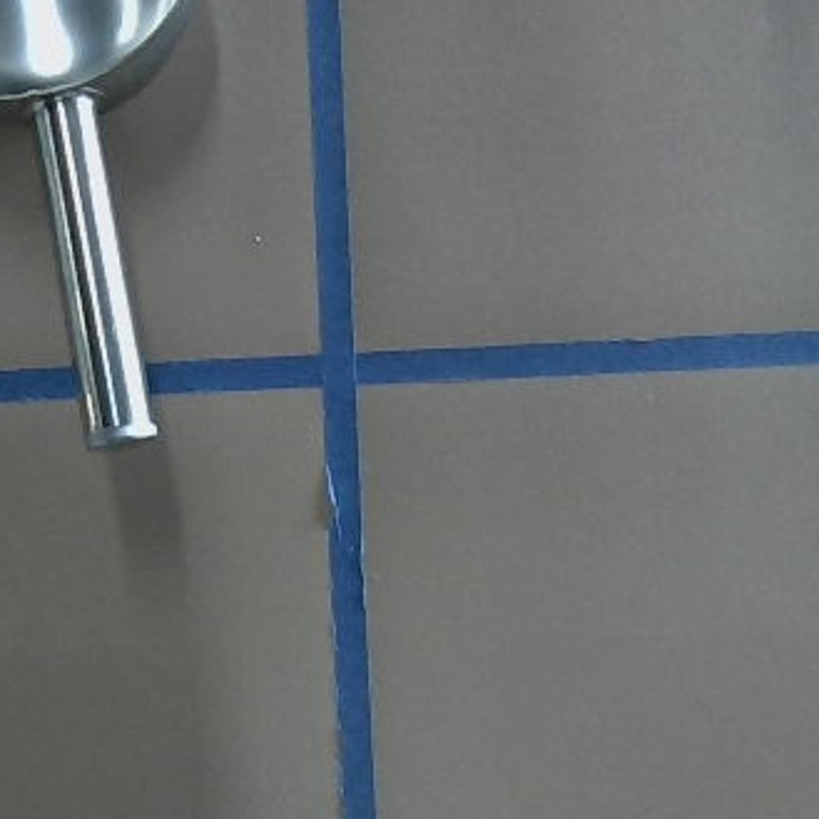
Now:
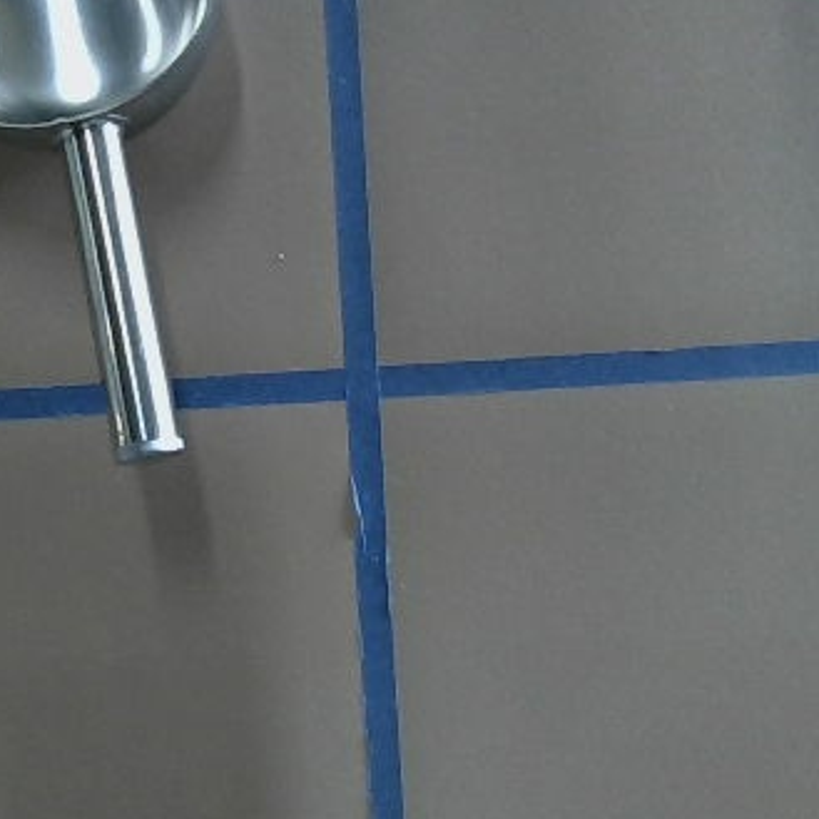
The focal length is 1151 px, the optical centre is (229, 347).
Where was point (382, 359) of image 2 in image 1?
[359, 345]
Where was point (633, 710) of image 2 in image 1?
[608, 704]
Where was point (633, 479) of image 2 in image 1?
[612, 470]
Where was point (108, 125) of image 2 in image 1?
[81, 99]
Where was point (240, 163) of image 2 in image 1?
[216, 141]
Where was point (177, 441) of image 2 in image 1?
[151, 427]
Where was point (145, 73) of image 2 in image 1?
[121, 46]
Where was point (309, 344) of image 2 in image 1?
[286, 329]
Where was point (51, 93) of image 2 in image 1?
[22, 64]
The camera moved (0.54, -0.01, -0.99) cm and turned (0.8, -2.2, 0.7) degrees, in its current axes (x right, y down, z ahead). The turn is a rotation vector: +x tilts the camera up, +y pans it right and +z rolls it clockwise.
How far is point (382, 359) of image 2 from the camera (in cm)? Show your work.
In image 1: (359, 345)
Lens distortion: small
Without the rotation = (359, 345) rotated by (-0.8, 2.2, -0.7) degrees = (404, 359)
Disparity in x = 404 - 382 = 22 px
Pixels from centre = 404 - 229 = 175 px
Depth = (focal length × move right - pixels from centre × move ahead) / disparity = (1151 × 0.54 - 175 × (-0.99)) / 22 = (621.54 - (-173.25)) / 22 = 794.79 / 22 = 36.1 cm
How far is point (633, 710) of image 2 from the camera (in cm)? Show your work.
In image 1: (608, 704)
Lens distortion: small
Without the rotation = (608, 704) rotated by (-0.8, 2.2, -0.7) degrees = (664, 722)
Disparity in x = 664 - 633 = 31 px
Pixels from centre = 664 - 229 = 435 px
Depth = (focal length × move right - pixels from centre × move ahead) / disparity = (1151 × 0.54 - 435 × (-0.99)) / 31 = (621.54 - (-430.65)) / 31 = 1052.19 / 31 = 33.9 cm
